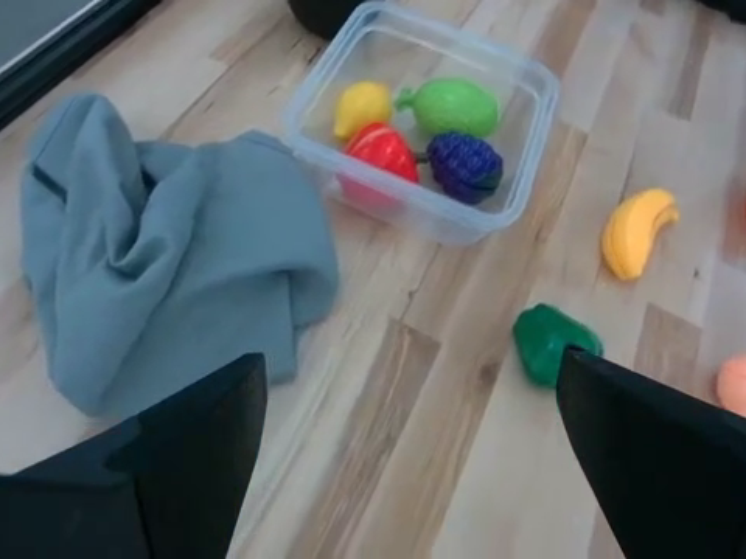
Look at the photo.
> If the grey cloth seen at (179, 256) were picked up and set down at the banana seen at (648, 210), which way would it have moved across the image: left or right?
right
> moving the gripper 4 inches forward: do the fingertips end up short of the grey cloth seen at (179, 256)? (Y/N)
Y
> Would a 6.9 inches advance along the gripper axis move the fingertips beyond the level of the banana? (Y/N)
N
